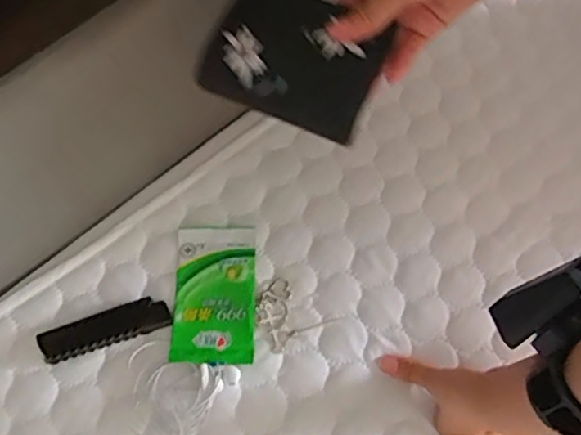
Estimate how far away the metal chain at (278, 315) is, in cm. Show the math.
Endpoints: (274, 352), (343, 315)
Physical size ≈ 6.6 cm
Size in pixels = √((343 - 274)² + (352 - 315)²) = 78 px
Focal length ≈ 620 px
Depth = focal length × physical size / size in pixels = 620 × 6.6 / 78 = 52.5 cm
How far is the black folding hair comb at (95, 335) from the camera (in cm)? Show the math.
Endpoints: (40, 351), (167, 308)
Physical size ≈ 10.9 cm
Size in pixels = √((167 - 40)² + (351 - 308)²) = 134 px
Depth = focal length × physical size / size in pixels = 620 × 10.9 / 134 = 50.4 cm
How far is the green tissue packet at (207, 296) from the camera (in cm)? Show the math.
Endpoints: (215, 226), (210, 363)
Physical size ≈ 11.6 cm
Size in pixels = √((215 - 210)² + (363 - 226)²) = 137 px
Depth = focal length × physical size / size in pixels = 620 × 11.6 / 137 = 52.5 cm
